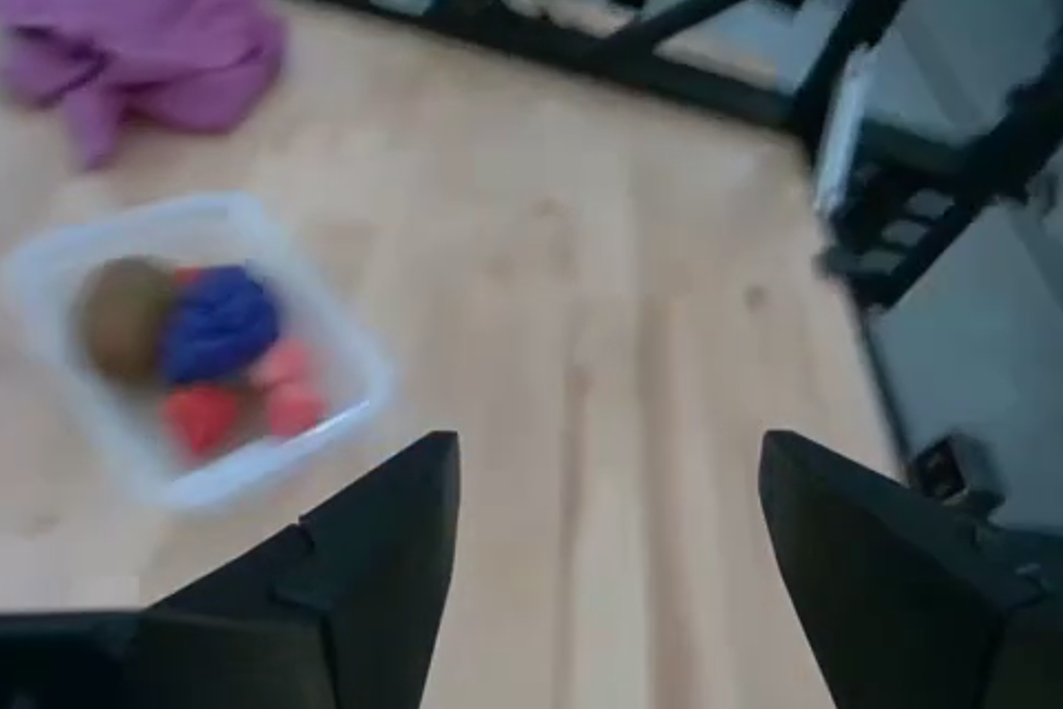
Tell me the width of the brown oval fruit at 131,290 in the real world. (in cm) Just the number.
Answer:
4.0
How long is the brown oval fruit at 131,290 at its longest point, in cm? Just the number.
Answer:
6.2
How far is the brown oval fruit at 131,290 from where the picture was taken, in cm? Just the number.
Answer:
34.4
